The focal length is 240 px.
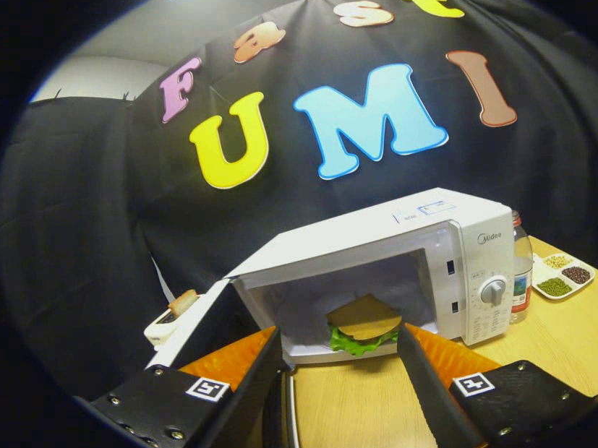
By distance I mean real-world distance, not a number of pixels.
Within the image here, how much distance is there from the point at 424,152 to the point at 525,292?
17.00 inches

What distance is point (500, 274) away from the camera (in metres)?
0.20

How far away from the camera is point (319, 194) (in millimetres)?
632

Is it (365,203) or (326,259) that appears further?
(365,203)

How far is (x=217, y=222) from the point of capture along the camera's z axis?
75.0 cm

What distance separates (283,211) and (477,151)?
56.2 cm

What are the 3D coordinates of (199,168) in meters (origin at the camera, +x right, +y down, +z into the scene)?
(-0.343, -0.218, 0.740)

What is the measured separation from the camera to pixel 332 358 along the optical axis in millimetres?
329

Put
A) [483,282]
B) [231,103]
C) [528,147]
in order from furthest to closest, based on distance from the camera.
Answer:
[231,103] > [528,147] > [483,282]

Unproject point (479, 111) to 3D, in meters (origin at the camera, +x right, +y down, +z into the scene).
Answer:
(0.441, -0.350, 0.409)

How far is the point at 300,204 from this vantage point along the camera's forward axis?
654 mm

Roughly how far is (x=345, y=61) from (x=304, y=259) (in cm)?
64.8

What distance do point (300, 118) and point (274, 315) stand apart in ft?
1.85

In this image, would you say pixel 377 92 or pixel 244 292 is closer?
pixel 244 292

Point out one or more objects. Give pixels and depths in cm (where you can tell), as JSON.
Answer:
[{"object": "small white toaster", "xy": [168, 323]}, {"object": "light wooden table", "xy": [564, 343]}, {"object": "small white divided tray", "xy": [562, 274]}, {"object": "round knob", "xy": [493, 290], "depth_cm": 19.8}, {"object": "clear plastic bottle", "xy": [522, 271]}, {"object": "white microwave", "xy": [390, 256]}]

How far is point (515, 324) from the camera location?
8.64 inches

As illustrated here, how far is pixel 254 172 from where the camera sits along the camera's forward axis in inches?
26.73

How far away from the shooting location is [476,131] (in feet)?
1.41
